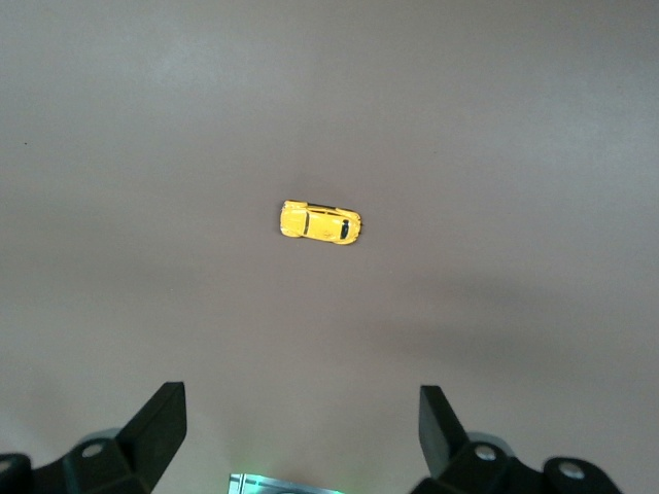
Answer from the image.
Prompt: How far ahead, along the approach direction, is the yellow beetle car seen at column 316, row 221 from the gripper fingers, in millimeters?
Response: Around 353 mm to go.

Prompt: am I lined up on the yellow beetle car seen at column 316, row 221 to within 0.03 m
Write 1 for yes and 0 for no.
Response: 0

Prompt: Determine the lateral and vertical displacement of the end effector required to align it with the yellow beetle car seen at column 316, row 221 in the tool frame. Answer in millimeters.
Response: Shift 6 mm to the left and 53 mm up.

